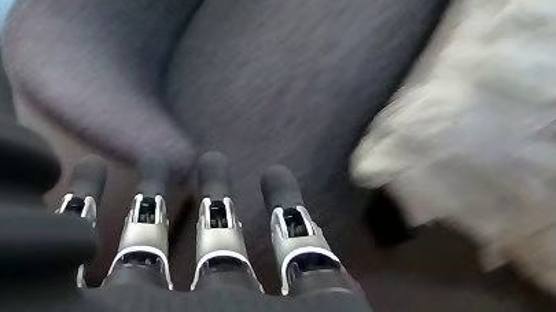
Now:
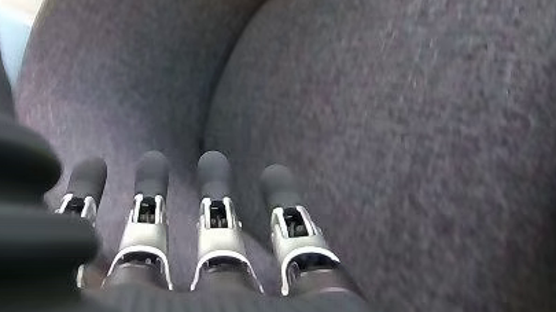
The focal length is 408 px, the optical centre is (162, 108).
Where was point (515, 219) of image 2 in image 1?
[331, 122]
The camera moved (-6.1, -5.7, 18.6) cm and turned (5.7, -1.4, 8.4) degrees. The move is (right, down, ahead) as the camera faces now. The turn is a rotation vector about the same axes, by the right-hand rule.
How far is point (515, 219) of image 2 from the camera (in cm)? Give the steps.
In image 1: (331, 122)
Lens distortion: small
Without the rotation = (331, 122) rotated by (-5.7, 1.4, -8.4) degrees = (347, 137)
Parallax in x = 347 − 515 = -168 px
Pixels from centre = 347 − 162 = 185 px
Depth = (focal length × move right − pixels from centre × move ahead) / parallax = (408 × (-6.1) − 185 × 18.6) / (-168) = (-2488.8 − 3441) / (-168) = -5929.8 / (-168) = 35.3 cm
